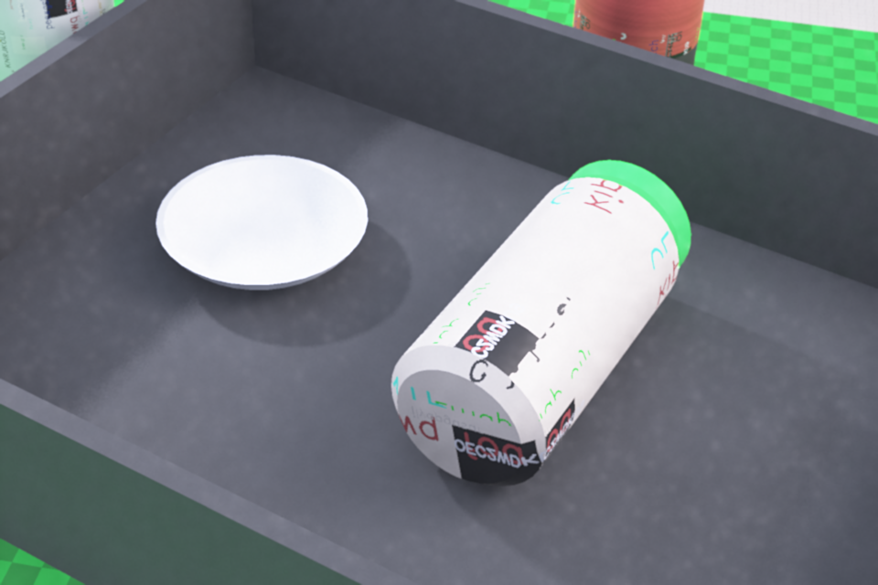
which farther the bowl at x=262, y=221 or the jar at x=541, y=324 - the bowl
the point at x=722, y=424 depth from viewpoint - 0.562 metres
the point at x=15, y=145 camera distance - 0.604 metres
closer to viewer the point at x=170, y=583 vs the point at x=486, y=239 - the point at x=170, y=583
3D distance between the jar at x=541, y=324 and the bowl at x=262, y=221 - 0.175 metres
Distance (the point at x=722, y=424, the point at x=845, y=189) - 0.118 metres
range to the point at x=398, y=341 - 0.592 metres
